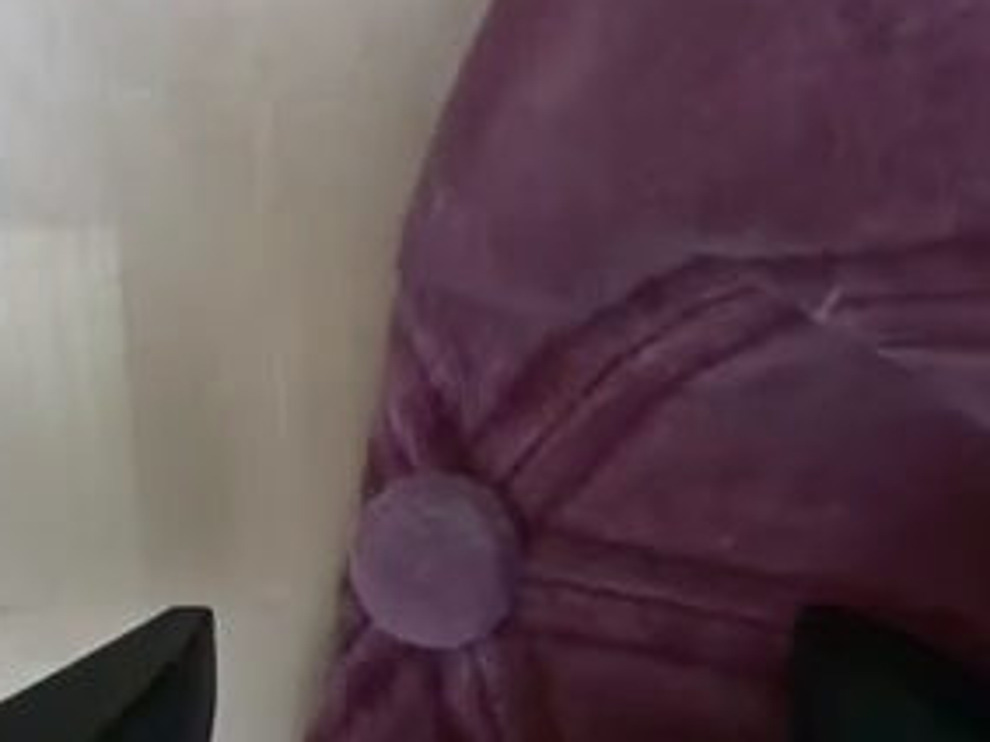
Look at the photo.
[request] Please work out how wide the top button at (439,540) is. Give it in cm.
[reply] 1.6 cm.
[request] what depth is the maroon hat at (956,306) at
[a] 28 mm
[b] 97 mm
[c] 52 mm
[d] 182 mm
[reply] b
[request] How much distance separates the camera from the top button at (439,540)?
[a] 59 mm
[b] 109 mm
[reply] b
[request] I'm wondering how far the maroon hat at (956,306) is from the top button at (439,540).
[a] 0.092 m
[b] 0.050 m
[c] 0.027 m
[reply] b
